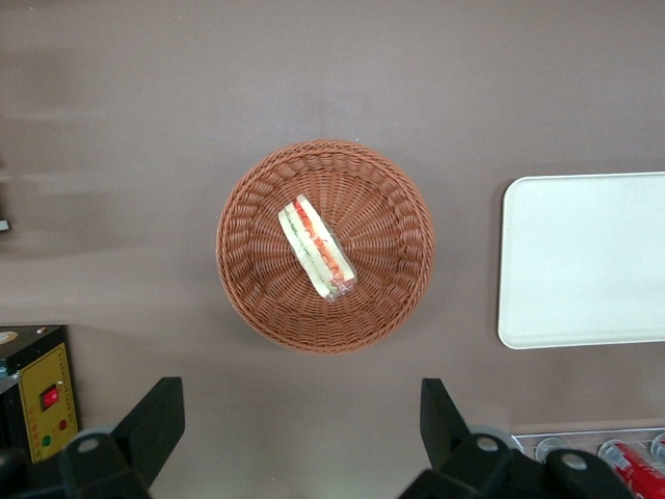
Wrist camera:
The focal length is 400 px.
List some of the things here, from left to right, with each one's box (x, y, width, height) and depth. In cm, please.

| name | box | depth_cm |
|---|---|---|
| black yellow electrical box | [0, 325, 79, 138] | 54.7 |
| brown wicker basket | [217, 140, 217, 213] | 57.9 |
| wrapped sandwich | [278, 194, 78, 107] | 50.3 |
| white tray | [498, 173, 167, 175] | 61.0 |
| red soda can | [598, 440, 67, 59] | 60.4 |

